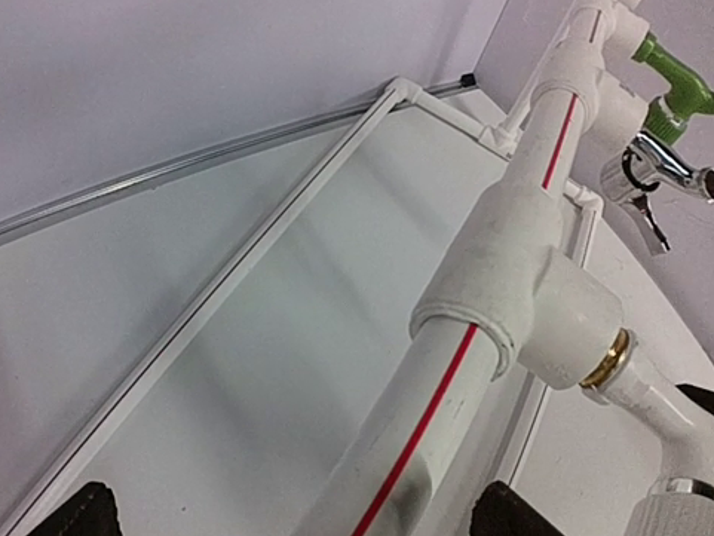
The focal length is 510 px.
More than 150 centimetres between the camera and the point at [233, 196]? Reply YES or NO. NO
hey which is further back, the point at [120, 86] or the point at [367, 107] The point at [367, 107]
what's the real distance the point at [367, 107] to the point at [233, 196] 29.7 centimetres
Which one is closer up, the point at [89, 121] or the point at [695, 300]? The point at [89, 121]
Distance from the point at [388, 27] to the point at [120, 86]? 40.9 centimetres
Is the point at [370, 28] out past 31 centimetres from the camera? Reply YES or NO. YES
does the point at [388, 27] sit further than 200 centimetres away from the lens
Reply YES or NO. NO
